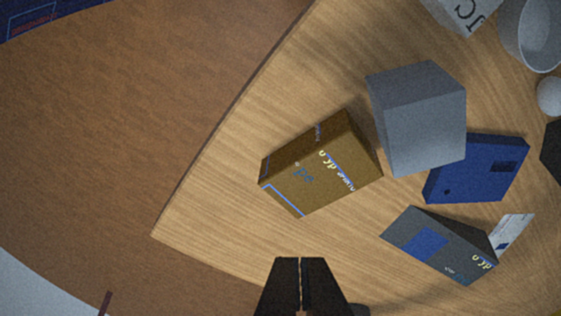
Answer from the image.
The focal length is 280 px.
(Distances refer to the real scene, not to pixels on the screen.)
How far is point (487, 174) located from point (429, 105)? around 10.4 cm
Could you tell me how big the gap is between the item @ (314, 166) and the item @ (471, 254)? around 6.3 cm
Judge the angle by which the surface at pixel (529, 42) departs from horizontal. around 0°
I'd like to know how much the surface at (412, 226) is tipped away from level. around 20°
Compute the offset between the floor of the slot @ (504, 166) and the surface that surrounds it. around 0.8 cm
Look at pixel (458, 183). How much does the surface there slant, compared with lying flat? around 0°
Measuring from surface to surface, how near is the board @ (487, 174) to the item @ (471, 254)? around 1.4 cm
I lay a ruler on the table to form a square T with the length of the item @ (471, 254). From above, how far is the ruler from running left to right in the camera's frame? around 73°
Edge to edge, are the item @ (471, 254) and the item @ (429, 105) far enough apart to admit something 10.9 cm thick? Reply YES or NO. NO
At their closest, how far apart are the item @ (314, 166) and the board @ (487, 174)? around 4.4 cm
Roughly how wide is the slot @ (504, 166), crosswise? around 1.0 cm
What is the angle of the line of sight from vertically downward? around 38°
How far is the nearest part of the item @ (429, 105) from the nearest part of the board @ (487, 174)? around 1.1 cm
